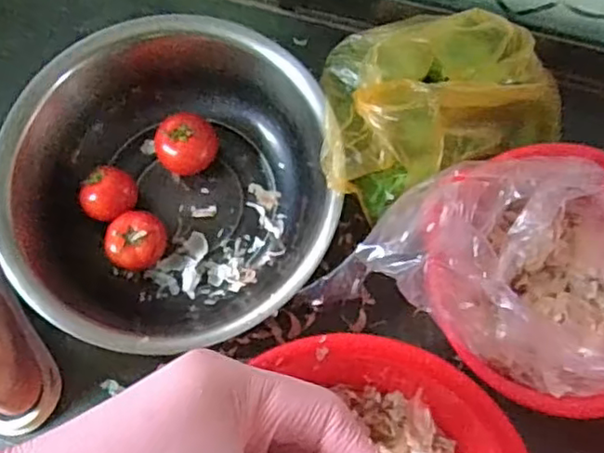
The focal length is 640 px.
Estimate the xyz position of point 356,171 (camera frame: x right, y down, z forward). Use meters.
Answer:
(0.057, -0.058, 0.668)

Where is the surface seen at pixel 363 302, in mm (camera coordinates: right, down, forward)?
(72, 88, 738)

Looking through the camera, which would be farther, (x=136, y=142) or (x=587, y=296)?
(x=136, y=142)

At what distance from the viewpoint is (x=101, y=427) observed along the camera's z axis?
0.190m

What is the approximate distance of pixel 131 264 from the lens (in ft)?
2.373

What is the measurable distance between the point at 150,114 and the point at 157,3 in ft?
0.650

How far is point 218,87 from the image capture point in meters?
0.788

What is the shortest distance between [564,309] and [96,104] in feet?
1.901

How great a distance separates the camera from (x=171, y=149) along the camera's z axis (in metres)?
0.746

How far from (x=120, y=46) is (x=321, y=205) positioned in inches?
11.93

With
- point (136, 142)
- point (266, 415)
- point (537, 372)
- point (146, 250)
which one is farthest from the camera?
point (136, 142)

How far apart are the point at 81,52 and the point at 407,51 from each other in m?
0.370

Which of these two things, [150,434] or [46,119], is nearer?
[150,434]

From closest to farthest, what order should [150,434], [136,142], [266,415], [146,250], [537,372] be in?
[150,434] < [266,415] < [537,372] < [146,250] < [136,142]

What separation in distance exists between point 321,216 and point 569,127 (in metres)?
0.367

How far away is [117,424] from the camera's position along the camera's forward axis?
0.623ft

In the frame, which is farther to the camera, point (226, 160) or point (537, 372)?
point (226, 160)

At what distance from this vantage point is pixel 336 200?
0.661m

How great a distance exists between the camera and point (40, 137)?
727 mm

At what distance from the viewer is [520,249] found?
649 millimetres

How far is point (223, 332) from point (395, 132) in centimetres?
27.4

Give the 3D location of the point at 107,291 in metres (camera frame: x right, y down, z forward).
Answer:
(-0.221, 0.073, 0.722)

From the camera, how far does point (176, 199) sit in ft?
2.560
